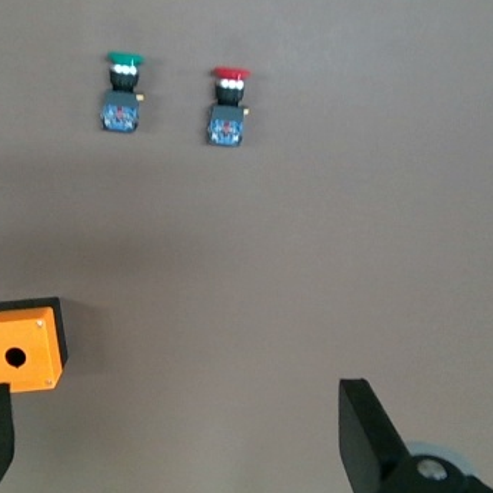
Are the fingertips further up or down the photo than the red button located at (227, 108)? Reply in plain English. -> In the photo, the fingertips appear further down.
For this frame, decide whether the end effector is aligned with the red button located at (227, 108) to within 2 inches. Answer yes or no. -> No
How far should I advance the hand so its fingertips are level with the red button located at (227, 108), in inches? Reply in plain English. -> Moving straight along its axis, the tool tip reaches the level of the red button located at (227, 108) after 16 inches.
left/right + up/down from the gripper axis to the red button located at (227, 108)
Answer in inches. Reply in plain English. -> The alignment correction needed for the red button located at (227, 108) in the tool frame is 1 inch right and 4 inches up.
